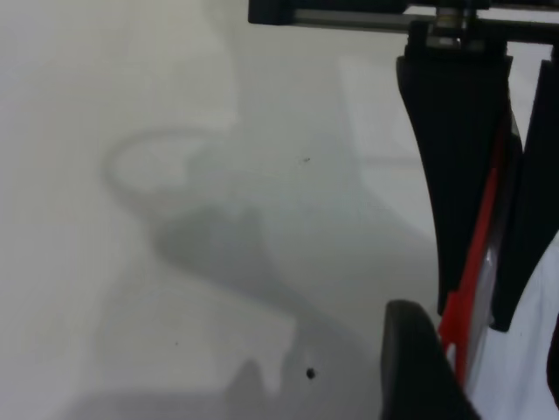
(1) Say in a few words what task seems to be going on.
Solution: Gripping a thin object.
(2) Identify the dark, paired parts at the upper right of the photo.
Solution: They look like the jaws of a gripper.
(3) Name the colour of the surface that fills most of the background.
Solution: The surface is a pale greyish white.
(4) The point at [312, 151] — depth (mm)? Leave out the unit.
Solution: 290
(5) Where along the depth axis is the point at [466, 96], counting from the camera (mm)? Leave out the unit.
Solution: 113
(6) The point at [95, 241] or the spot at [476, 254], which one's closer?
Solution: spot at [476, 254]
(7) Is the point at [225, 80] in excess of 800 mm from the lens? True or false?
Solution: False.
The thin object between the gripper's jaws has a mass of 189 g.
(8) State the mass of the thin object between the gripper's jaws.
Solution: Its mass is 189 g.
